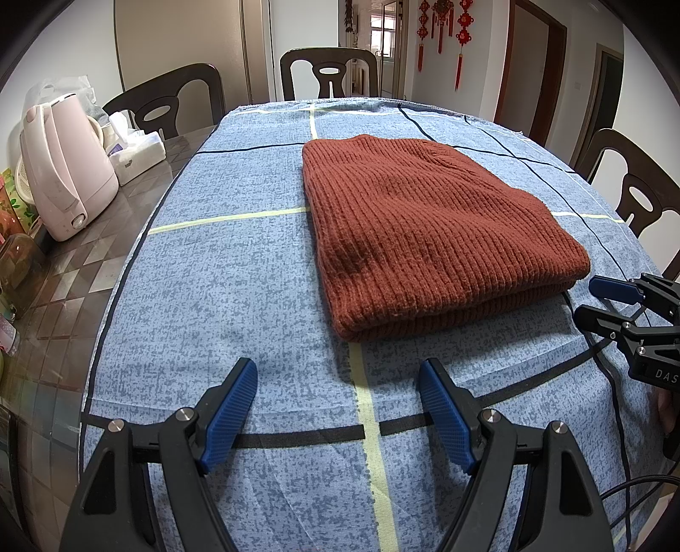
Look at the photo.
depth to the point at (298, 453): 9.1 centimetres.
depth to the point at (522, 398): 10.1 centimetres.
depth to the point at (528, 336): 12.3 centimetres.
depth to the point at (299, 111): 36.2 centimetres.
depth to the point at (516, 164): 29.6 centimetres.
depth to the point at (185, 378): 10.8 centimetres.
